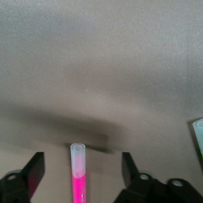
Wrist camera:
How big is the gap between the gripper tips and the pink marker at (78,175)? -> 2.3 centimetres.
